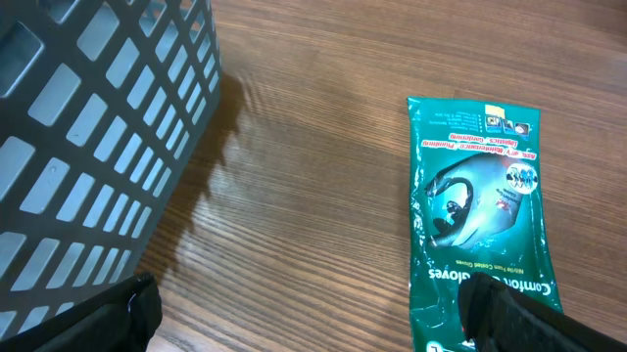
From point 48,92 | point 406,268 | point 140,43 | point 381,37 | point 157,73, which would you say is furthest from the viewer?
point 381,37

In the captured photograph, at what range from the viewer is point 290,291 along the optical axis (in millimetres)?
290

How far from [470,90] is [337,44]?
0.165m

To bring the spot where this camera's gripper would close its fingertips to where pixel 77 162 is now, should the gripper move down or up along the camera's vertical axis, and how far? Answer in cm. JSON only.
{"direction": "up", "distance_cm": 4.1}

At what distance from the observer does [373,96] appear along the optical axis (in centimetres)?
36.0

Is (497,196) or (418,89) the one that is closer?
(497,196)

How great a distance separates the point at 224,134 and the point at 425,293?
0.831 feet

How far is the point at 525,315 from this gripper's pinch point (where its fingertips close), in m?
0.054

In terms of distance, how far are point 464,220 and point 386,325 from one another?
0.121 m

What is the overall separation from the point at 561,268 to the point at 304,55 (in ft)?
1.146

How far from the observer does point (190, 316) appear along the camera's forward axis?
0.283 metres

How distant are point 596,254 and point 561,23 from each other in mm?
290

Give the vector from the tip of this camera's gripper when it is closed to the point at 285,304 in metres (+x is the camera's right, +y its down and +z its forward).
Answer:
(-0.025, 0.081, 0.192)

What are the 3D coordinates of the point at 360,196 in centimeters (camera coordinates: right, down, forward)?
(4.6, 1.9, 32.1)

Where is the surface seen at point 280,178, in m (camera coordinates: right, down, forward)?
(-0.034, 0.001, 0.327)

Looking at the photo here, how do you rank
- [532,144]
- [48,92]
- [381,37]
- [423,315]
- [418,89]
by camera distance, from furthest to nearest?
1. [381,37]
2. [418,89]
3. [532,144]
4. [423,315]
5. [48,92]

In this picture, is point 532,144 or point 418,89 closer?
point 532,144

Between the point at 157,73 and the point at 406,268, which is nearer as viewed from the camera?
the point at 157,73

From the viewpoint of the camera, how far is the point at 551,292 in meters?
0.278

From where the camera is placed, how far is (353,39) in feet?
1.271

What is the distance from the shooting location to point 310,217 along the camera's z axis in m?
0.313

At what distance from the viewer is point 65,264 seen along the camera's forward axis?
0.600 feet

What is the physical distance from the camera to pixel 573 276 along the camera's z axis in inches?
11.70

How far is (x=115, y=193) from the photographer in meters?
0.206

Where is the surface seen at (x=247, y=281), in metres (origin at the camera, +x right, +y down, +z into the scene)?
(-0.062, 0.096, 0.293)

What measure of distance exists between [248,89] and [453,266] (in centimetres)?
28.0

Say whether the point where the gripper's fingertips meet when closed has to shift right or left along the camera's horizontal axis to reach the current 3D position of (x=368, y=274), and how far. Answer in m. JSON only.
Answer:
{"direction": "right", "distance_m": 0.052}
